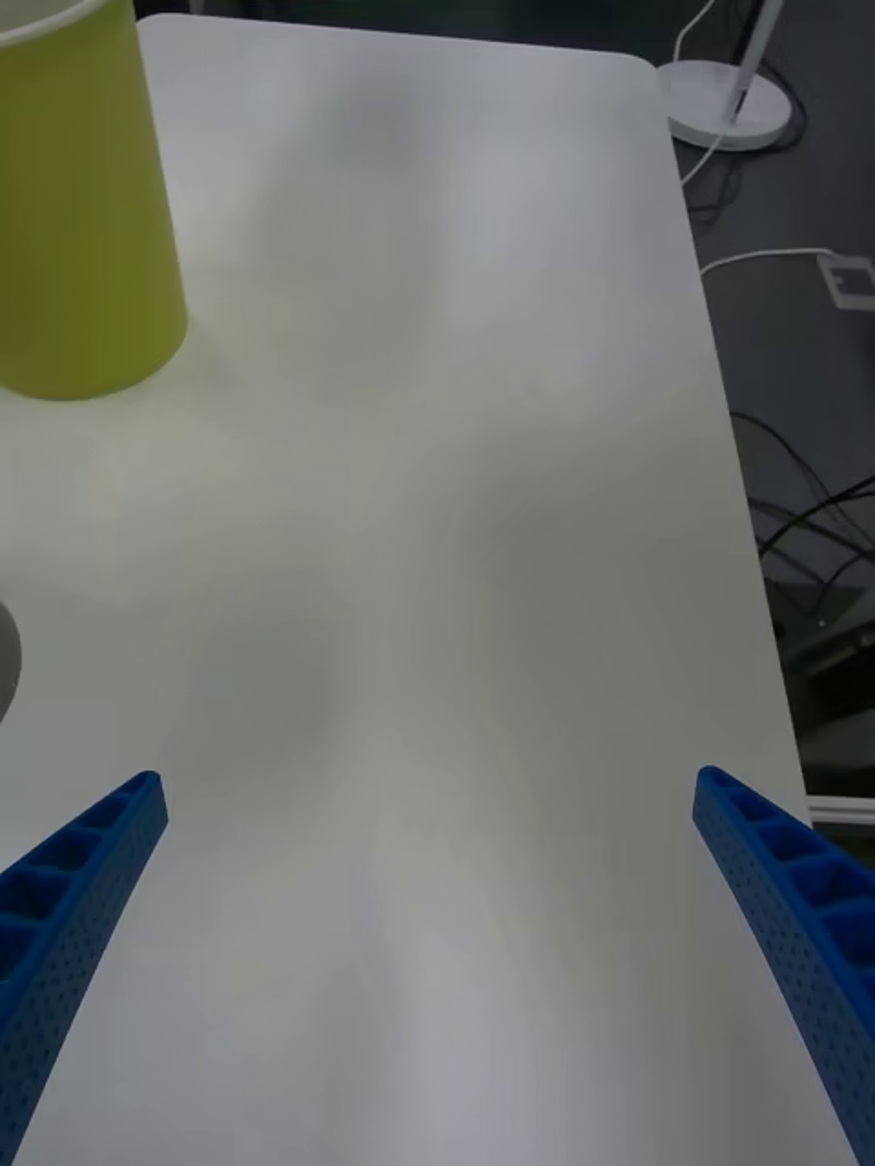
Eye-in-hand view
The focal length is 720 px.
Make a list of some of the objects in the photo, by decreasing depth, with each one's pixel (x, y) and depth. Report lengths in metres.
1. black cable: [739, 42], 2.423 m
2. white round stand base: [697, 92], 2.250 m
3. black cable: [731, 175], 2.126 m
4. black cable: [819, 489], 1.529 m
5. black cable: [772, 509], 1.496 m
6. yellow-green paper cup: [92, 299], 0.458 m

